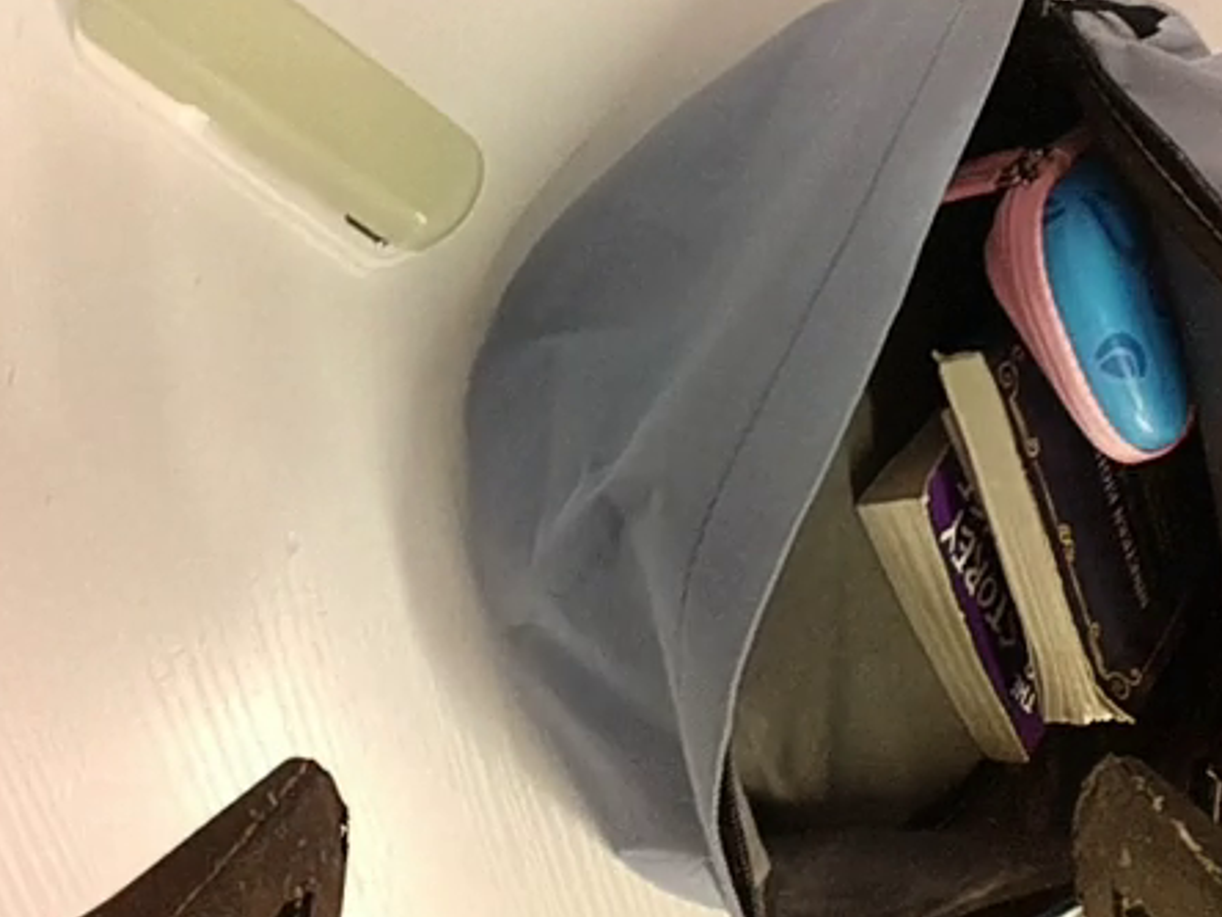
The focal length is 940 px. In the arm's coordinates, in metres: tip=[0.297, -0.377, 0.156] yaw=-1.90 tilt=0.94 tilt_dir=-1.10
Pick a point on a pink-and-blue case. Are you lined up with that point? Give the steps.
Pink-and-blue case: at (1096, 309)
Spot straight below the gripper: (295, 634)
Offset right in the picture ≈ 0.185 m
Offset up in the picture ≈ 0.087 m
Picture right, in the arm's axes = (cos(yaw), sin(yaw)) = (cos(-1.90), sin(-1.90)) = (-0.323, -0.946)
Picture up, in the arm's axes = (-sin(yaw), cos(yaw)) = (0.946, -0.323)
Move = offset right · picture right + offset up · picture up = 0.185 · (-0.323, -0.946) + 0.087 · (0.946, -0.323) = (0.023, -0.203) m
Goal = tip + move = (0.297, -0.377) + (0.023, -0.203) = (0.320, -0.580) m
Distance to move = √(0.023² + (-0.203)²) = 0.204 m
Lined up (within 0.02 m)? 0.204 ≥ 0.02, so no
